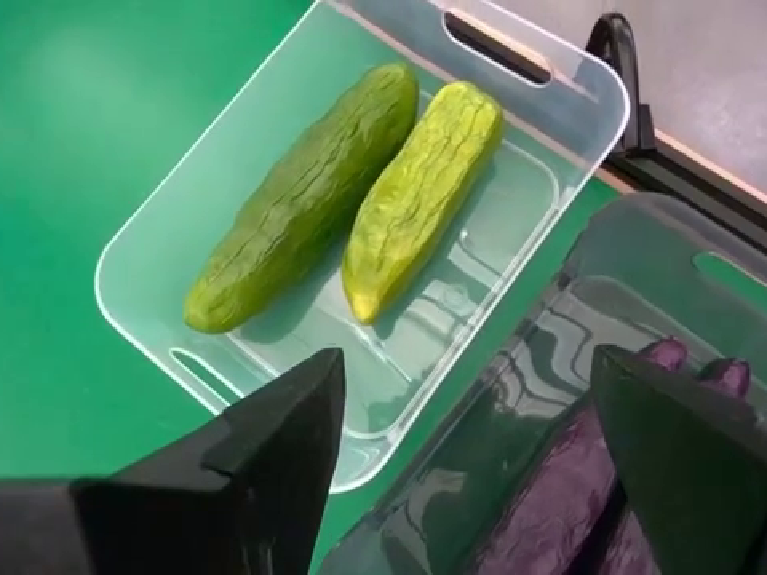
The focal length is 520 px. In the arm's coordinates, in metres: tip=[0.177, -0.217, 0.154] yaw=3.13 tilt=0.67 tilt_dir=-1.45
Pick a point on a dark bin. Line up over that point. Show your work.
Dark bin: at (732, 345)
Where the gripper would land: (464, 414)
Gap right in the picture ≈ 0.120 m
Gap up in the picture ≈ 0.026 m
Picture right, in the arm's axes = (cos(yaw), sin(yaw)) = (cos(3.13), sin(3.13)) = (-1.000, 0.012)
Picture up, in the arm's axes = (-sin(yaw), cos(yaw)) = (-0.012, -1.000)
Move = gap right · picture right + gap up · picture up = 0.120 · (-1.000, 0.012) + 0.026 · (-0.012, -1.000) = (-0.120, -0.025) m
New position = tip + move = (0.177, -0.217) + (-0.120, -0.025) = (0.057, -0.242) m
Distance to move = √((-0.120)² + (-0.025)²) = 0.123 m
Lined up before moving (within 0.02 m)? 0.123 ≥ 0.02, so no
